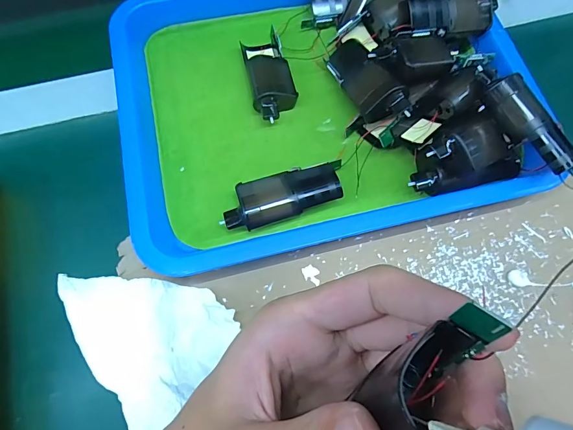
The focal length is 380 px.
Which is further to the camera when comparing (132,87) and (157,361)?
(132,87)

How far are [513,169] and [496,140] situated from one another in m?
0.035

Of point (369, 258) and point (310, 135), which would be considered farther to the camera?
point (310, 135)

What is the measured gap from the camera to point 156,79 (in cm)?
33.9

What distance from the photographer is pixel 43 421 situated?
0.874ft

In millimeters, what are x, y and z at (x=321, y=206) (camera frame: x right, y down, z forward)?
(28, -7, 296)

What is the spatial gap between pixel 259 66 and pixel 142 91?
101mm

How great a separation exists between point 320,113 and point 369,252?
0.127 metres

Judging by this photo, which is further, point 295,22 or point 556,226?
point 295,22

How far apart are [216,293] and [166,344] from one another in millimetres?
47

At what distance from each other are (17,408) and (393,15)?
411mm

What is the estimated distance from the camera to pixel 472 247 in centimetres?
28.7

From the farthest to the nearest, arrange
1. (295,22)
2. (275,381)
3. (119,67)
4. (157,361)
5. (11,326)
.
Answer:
(295,22), (119,67), (11,326), (157,361), (275,381)

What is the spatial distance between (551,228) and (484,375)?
0.788 feet

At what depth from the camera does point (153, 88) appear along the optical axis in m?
0.334

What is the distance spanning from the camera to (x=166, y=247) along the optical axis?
0.887 feet

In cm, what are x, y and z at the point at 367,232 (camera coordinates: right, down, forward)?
(6.3, 1.3, 29.3)

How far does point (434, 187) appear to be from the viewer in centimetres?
27.9

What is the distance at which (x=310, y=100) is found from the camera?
1.086ft

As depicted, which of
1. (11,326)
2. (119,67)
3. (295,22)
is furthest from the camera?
(295,22)

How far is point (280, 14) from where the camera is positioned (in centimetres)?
35.8

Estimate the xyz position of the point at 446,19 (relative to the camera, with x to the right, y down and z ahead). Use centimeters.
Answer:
(13.1, -16.0, 31.0)

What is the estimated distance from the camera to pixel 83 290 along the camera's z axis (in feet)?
0.862
